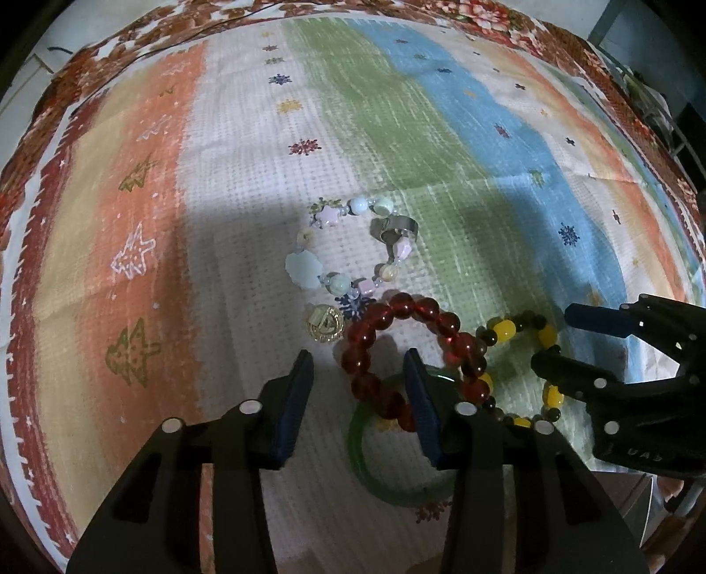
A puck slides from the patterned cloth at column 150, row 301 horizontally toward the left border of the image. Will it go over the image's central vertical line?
No.
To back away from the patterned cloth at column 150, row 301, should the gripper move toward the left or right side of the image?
Right.
